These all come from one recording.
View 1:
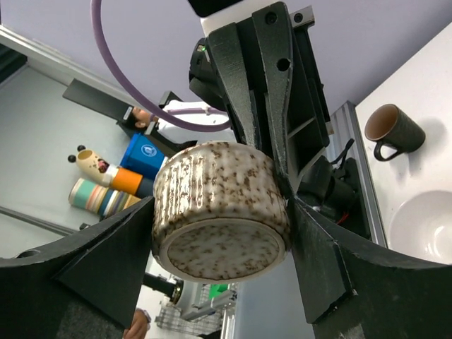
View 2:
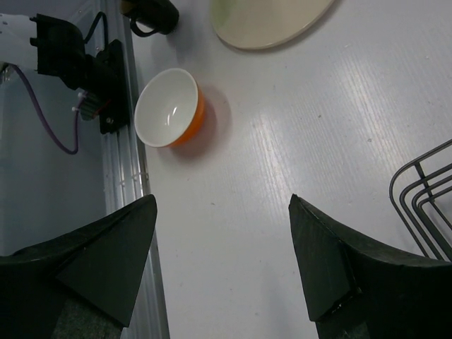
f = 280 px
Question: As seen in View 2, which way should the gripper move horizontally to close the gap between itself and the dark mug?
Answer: left

